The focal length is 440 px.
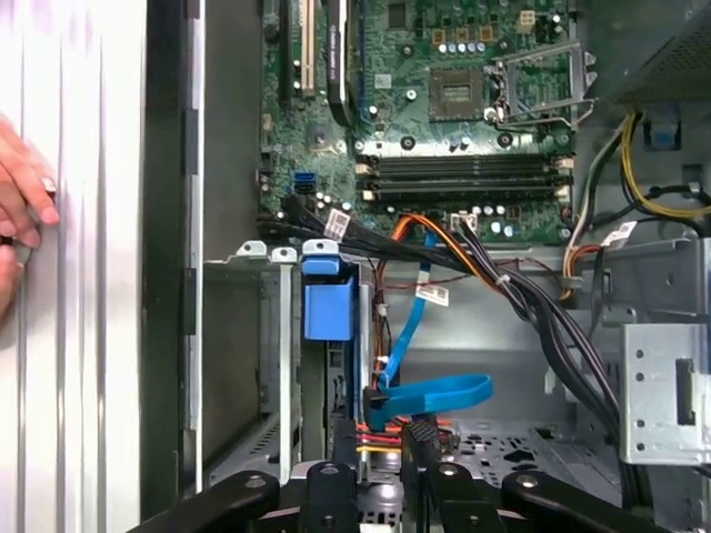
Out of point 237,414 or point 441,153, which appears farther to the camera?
point 441,153

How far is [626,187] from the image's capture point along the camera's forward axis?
1.014 ft

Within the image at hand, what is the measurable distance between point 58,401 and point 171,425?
0.277 meters

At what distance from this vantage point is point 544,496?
0.101 metres

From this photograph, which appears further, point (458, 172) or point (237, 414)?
point (458, 172)

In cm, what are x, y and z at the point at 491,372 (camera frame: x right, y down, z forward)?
(11.1, 8.1, 35.5)

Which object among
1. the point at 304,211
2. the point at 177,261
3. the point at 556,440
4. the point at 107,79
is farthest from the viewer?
the point at 107,79

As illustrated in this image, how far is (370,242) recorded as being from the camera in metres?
0.284

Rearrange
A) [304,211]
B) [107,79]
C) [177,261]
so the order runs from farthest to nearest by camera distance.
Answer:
[107,79] → [304,211] → [177,261]

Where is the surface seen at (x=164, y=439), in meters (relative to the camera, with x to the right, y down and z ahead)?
(-0.087, 0.077, 0.202)

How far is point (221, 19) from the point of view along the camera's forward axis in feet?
0.870

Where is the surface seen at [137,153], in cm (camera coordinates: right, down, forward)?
(-19.7, -10.9, 39.9)

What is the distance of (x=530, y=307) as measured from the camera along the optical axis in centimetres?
27.8

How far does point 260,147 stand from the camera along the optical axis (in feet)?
1.183

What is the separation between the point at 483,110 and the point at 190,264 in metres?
0.256

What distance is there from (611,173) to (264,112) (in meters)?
0.280

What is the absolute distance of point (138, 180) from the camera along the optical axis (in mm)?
398

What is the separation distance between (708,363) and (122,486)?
0.441 meters

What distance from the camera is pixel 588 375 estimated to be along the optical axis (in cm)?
25.3

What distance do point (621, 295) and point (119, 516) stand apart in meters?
0.443

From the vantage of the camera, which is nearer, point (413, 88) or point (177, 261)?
point (177, 261)

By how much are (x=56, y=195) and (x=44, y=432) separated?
21.9 cm

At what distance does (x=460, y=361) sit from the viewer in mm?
358
